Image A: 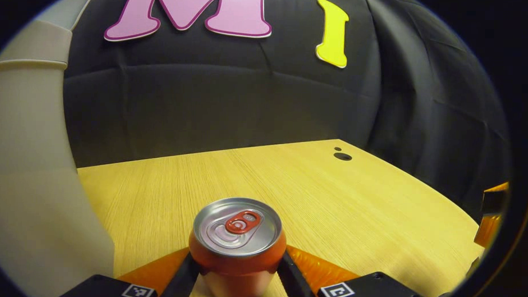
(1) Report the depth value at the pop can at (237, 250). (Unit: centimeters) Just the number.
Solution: 8.6
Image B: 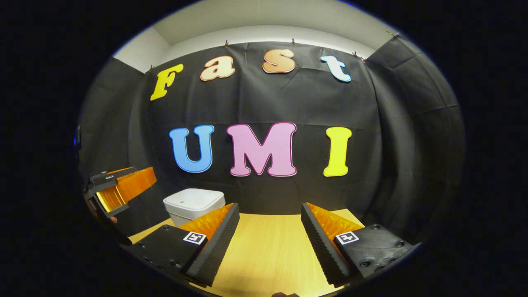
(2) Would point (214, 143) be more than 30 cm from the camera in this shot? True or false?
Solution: true
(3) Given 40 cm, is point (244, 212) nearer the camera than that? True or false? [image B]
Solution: false
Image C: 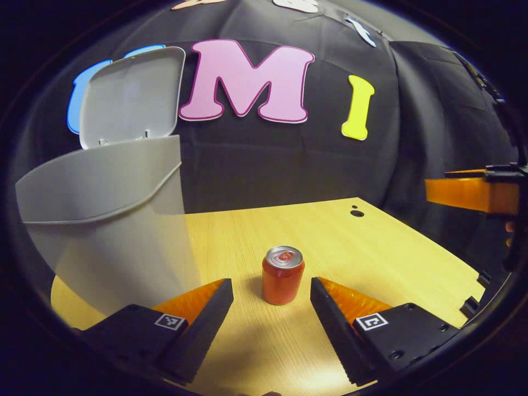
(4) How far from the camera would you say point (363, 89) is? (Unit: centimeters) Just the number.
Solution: 44.5
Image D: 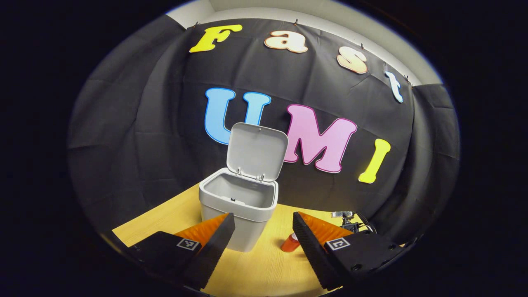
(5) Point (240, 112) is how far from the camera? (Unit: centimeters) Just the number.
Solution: 58.8
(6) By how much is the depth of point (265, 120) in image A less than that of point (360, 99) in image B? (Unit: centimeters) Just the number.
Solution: 14.9
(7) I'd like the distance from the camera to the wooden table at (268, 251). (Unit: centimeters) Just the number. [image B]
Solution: 38.9
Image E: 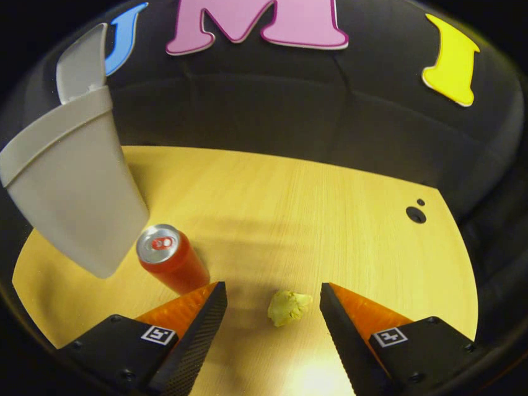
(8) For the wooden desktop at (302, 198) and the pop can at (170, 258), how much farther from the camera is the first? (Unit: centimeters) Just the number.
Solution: 21.6
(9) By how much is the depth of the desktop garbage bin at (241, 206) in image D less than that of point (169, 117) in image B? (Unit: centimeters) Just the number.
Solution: 37.4
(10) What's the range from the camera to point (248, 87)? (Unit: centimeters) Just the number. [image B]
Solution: 64.7
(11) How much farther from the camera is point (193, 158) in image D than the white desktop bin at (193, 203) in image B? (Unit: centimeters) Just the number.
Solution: 37.4
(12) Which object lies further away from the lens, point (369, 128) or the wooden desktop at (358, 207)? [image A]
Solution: point (369, 128)
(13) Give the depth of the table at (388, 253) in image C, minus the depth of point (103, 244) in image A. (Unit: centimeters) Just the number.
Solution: 26.0
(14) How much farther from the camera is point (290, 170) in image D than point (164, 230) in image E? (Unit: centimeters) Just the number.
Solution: 50.0
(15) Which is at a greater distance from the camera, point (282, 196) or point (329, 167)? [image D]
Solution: point (282, 196)
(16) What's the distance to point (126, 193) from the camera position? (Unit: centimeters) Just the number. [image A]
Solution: 26.8
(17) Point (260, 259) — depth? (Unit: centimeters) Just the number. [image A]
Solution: 8.8
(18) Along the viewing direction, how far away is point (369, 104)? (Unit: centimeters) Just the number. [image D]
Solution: 47.9
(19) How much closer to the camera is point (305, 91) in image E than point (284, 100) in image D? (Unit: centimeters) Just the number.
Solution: 22.9
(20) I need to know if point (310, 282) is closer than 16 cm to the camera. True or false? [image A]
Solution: true
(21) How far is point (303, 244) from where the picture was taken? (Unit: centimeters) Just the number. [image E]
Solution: 28.3
